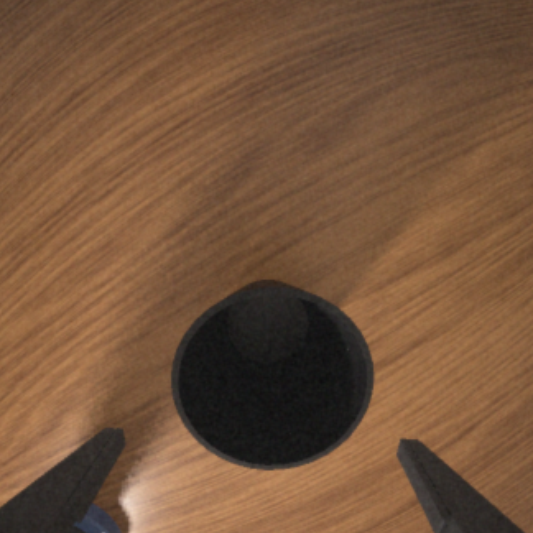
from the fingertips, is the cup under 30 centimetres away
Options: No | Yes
Yes
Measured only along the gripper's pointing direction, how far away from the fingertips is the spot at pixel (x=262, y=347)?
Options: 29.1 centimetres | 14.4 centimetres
14.4 centimetres
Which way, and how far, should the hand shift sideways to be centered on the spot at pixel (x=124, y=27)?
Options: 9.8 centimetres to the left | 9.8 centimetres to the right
9.8 centimetres to the left
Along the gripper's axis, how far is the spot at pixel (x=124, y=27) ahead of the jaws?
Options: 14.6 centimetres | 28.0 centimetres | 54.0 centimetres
14.6 centimetres
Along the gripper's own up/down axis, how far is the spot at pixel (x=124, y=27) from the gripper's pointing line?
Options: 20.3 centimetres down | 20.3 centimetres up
20.3 centimetres up
